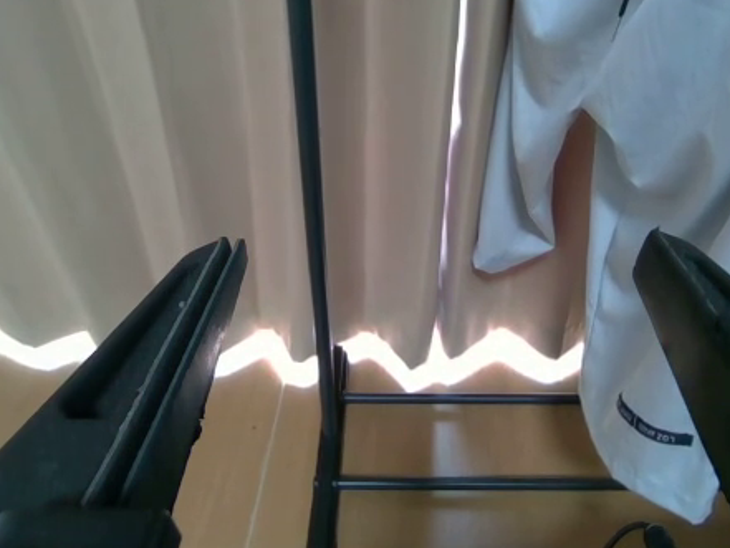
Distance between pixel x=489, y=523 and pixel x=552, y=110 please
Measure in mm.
Around 582 millimeters, point to point.
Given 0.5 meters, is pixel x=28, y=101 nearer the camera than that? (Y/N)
N
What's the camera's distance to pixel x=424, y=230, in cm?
85.4 centimeters.
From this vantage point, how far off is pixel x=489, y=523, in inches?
About 30.6 inches from the camera.
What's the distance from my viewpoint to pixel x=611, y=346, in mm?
Depth: 607 millimeters.
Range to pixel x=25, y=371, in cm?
The camera is 104.7 centimeters from pixel x=25, y=371.
